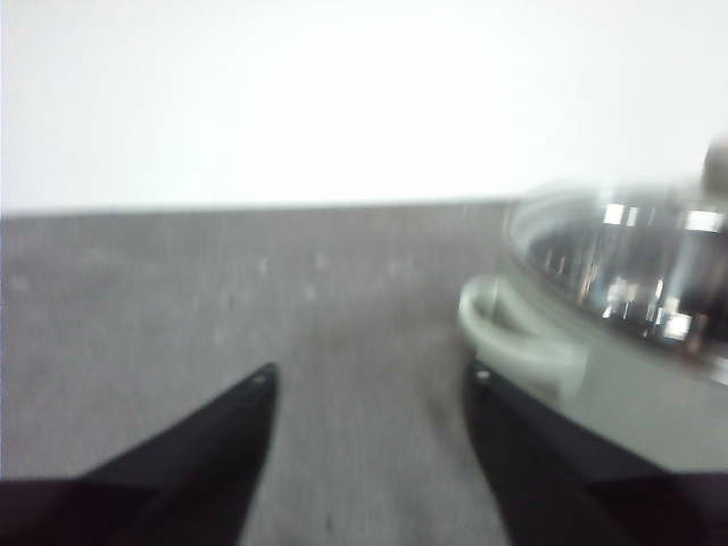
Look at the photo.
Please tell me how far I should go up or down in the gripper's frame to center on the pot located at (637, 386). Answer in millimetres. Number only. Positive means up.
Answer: -47
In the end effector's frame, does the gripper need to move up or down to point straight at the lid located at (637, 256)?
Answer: down
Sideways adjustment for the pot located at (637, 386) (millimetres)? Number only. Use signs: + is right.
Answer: +110
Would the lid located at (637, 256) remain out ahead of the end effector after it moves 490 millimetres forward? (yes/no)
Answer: No.
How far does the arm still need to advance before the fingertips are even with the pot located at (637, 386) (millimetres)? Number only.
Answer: 70
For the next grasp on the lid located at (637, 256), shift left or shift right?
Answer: right
